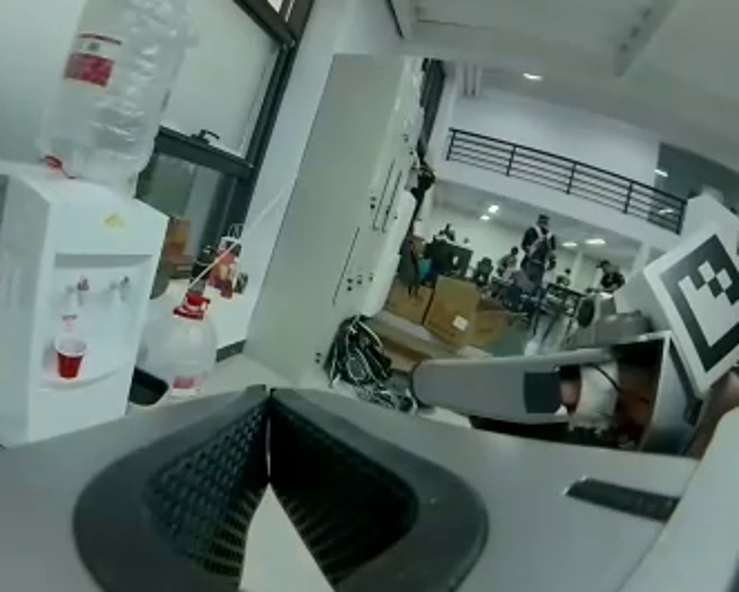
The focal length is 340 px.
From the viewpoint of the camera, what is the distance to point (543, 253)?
4.508m

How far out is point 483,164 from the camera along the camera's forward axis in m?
7.313

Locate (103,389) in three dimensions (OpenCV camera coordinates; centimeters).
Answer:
(-64.4, 27.1, 68.0)

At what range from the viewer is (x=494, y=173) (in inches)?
286.42

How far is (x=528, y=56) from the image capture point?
249.5 centimetres

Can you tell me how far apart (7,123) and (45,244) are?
696 mm

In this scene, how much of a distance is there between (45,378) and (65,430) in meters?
0.195

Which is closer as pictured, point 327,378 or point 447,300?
point 327,378

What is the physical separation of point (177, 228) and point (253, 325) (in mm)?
732

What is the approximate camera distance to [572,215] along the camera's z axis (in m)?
7.117

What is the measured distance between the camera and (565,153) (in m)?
6.846

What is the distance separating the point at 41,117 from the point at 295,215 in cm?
133.1

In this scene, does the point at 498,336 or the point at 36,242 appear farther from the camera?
the point at 498,336

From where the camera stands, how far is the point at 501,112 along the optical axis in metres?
6.944

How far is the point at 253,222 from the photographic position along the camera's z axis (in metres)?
1.777

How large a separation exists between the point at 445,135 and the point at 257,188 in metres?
6.454

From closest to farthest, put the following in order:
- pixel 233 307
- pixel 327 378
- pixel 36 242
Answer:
pixel 36 242, pixel 233 307, pixel 327 378

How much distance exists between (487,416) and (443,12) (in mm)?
3408

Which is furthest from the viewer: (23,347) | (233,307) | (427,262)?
(427,262)

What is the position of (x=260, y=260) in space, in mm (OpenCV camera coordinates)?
(-611, -194, 1833)

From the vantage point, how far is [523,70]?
2.530 meters

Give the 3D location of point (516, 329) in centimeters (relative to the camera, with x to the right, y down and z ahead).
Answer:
(165.1, 39.6, 391.1)

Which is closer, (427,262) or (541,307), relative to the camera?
(427,262)
